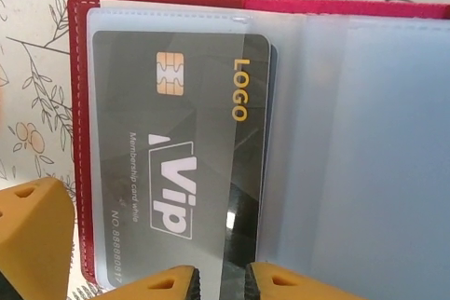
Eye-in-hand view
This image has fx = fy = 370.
- Need the left-right offset of the dark credit card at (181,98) wrt the fingertips. A rough figure will do.
- Left: 11mm
- How far must I push the gripper forward so the fingertips line up with the dark credit card? A rough figure will do.
- 25mm
